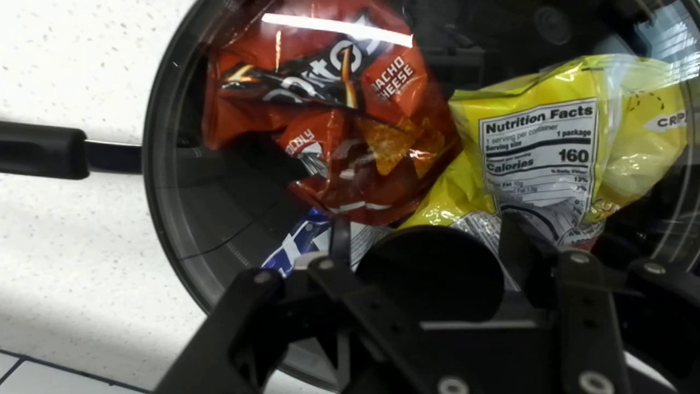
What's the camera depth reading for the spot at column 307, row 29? 0.190 metres
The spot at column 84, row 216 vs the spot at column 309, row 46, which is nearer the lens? the spot at column 309, row 46
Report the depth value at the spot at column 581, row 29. 0.204 metres
